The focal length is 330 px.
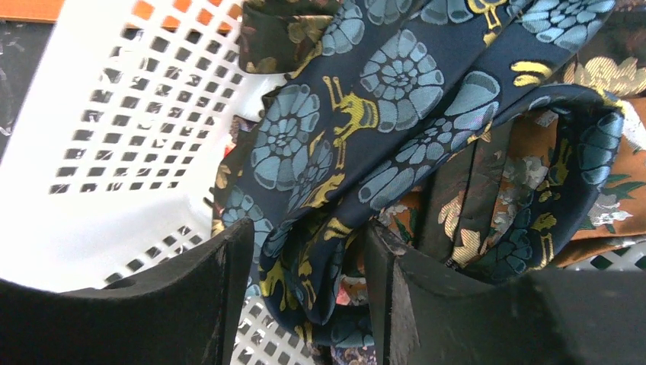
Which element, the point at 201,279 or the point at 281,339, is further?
the point at 281,339

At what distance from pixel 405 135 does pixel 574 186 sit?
7.7 cm

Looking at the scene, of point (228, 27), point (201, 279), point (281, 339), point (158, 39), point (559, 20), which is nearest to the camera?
point (201, 279)

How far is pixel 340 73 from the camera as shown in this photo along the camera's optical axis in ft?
0.539

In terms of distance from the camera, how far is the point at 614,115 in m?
0.119

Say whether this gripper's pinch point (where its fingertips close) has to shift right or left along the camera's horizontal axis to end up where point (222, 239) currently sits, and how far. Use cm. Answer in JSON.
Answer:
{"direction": "left", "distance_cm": 2.6}

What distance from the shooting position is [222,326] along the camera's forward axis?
10.0cm

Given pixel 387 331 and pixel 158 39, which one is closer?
pixel 387 331

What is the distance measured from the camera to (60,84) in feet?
0.426

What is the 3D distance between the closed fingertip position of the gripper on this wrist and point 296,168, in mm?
41

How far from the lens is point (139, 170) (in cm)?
18.8

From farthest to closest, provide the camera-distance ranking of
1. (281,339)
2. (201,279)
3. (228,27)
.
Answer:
(281,339), (228,27), (201,279)

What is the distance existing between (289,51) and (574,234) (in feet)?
0.537

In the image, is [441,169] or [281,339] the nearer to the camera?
[441,169]

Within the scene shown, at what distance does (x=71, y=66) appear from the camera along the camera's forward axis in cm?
12.8

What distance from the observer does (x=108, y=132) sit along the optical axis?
0.157 meters

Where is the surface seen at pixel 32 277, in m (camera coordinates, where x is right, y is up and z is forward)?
(-0.139, -0.044, 0.156)

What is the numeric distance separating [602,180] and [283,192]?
0.471 ft

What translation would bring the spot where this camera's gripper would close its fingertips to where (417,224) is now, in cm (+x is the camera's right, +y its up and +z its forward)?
(5.5, -0.2, 1.9)

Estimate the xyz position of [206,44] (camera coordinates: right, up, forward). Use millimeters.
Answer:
(-59, 71, 165)

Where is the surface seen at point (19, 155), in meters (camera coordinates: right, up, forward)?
(-0.127, 0.013, 0.137)

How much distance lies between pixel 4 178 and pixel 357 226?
0.495ft

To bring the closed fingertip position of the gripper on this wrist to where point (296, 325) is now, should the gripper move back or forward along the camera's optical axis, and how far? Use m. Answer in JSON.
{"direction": "forward", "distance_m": 0.022}

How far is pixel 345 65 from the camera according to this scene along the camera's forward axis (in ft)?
0.535

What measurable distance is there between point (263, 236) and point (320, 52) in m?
0.106

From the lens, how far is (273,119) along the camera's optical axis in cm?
18.7
